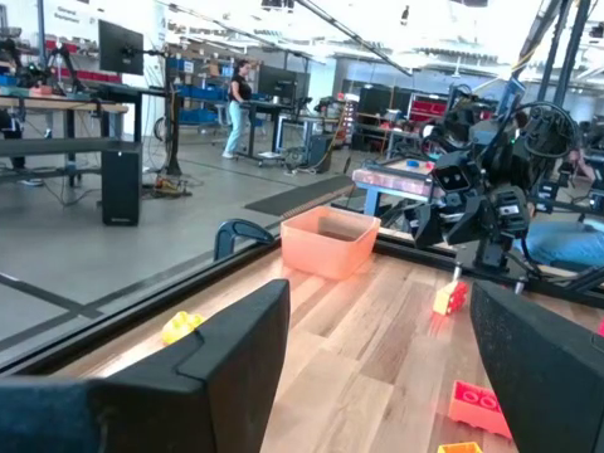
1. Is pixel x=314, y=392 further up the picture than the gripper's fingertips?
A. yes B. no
B
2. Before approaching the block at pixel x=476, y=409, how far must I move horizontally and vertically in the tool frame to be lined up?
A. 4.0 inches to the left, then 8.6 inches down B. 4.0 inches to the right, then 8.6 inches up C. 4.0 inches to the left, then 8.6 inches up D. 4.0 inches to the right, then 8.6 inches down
D
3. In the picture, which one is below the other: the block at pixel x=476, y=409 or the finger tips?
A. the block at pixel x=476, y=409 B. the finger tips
A
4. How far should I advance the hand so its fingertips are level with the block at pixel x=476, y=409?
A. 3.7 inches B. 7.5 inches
B
